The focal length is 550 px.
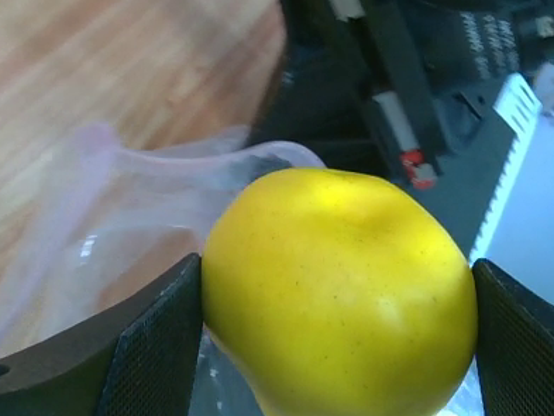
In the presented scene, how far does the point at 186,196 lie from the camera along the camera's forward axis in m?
0.255

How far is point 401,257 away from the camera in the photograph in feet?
0.381

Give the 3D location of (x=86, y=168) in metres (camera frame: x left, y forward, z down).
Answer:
(0.077, 0.235, -0.016)

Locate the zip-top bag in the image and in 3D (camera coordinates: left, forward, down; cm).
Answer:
(124, 210), at (6.3, 24.1, 0.1)

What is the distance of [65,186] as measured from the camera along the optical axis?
230 millimetres

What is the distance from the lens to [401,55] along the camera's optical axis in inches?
6.61

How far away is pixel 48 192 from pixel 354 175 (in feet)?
0.457

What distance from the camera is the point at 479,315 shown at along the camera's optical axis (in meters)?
0.131

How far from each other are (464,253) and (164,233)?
194mm

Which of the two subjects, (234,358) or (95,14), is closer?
(234,358)

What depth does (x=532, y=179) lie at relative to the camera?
1.284 feet

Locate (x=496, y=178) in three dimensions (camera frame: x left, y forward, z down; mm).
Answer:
(-154, 370, -21)

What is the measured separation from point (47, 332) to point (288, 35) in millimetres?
143

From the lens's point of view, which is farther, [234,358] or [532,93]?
[532,93]

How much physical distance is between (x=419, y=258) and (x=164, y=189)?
0.156 m

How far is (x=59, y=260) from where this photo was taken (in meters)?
0.226

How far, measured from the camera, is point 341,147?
0.744 feet

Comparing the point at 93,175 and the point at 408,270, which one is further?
the point at 93,175
